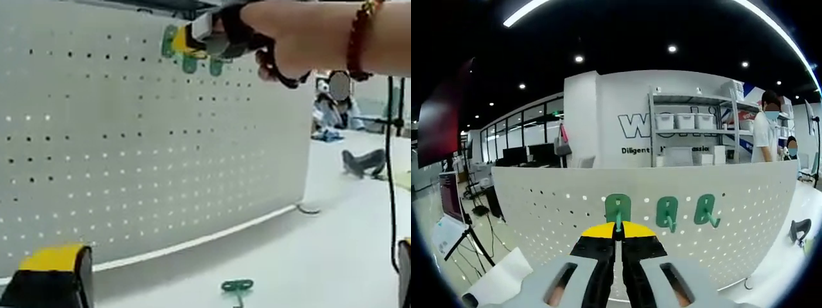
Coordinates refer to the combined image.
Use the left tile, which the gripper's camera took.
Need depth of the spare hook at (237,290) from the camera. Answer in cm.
39.0 cm

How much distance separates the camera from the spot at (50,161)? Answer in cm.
34.5 cm

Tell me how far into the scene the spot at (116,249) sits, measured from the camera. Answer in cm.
42.8 cm

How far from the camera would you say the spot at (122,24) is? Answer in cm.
35.6 cm

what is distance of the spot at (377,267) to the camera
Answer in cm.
41.7 cm

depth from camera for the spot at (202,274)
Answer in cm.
43.5 cm

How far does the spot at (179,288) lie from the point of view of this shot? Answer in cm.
39.6 cm

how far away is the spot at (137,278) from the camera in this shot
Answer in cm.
41.1 cm

